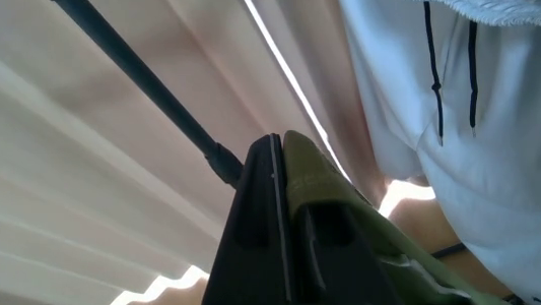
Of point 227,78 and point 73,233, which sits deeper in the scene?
Point 73,233
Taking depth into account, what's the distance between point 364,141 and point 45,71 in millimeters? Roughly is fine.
735 mm
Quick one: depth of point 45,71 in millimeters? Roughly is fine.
564 mm
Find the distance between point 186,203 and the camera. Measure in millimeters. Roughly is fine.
944 mm
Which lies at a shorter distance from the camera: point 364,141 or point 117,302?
Point 364,141
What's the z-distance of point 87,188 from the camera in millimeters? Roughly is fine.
789 mm
